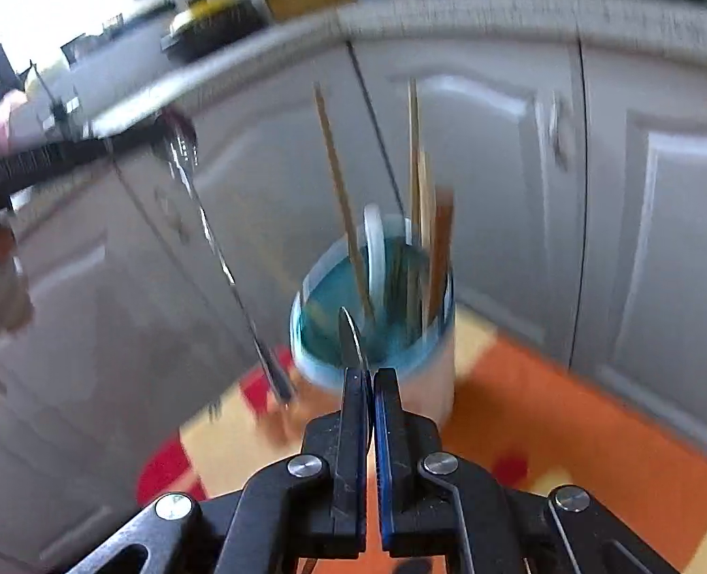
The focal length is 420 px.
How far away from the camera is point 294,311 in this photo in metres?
0.314

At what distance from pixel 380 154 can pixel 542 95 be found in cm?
43.2

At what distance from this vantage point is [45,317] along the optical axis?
22.15 inches

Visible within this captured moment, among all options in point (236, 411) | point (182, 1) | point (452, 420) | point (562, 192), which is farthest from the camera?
point (182, 1)

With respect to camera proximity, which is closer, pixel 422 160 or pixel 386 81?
pixel 422 160

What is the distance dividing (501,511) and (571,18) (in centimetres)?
46.1

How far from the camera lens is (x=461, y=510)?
0.221ft

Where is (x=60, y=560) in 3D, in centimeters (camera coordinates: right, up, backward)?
(-79.5, -74.9, -74.2)

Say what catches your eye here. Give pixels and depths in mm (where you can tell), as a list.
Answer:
- thin metal utensil (350, 335)
- orange patterned tabletop (594, 446): 273 mm
- cup (441, 364): 271 mm
- long metal utensil (226, 262)

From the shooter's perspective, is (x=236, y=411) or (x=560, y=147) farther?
(x=560, y=147)

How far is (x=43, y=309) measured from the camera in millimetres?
555

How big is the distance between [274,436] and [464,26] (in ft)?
1.730

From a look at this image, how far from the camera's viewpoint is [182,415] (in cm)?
81.7

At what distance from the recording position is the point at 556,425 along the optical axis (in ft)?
0.978

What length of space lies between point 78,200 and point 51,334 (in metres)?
0.239

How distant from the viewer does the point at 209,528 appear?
67 mm

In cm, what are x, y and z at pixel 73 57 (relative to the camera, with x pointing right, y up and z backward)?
(-77.1, 62.1, -83.0)

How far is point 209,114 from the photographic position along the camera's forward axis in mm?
600
